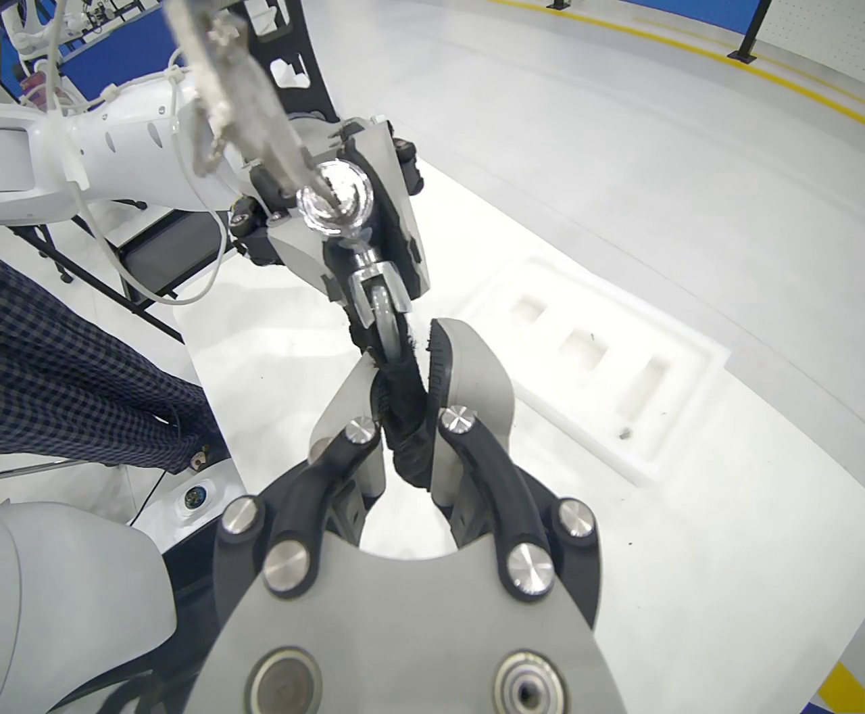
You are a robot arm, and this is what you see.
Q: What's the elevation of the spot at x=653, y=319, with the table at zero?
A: It's 36 mm up.
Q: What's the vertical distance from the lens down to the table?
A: It's 439 mm up.
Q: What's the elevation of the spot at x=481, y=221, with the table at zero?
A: Its height is 0 mm.
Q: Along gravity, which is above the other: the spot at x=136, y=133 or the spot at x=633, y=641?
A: It's the spot at x=136, y=133.
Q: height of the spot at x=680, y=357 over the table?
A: Its height is 33 mm.
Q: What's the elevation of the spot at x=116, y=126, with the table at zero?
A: It's 351 mm up.
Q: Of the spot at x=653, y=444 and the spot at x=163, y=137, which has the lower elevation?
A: It's the spot at x=653, y=444.
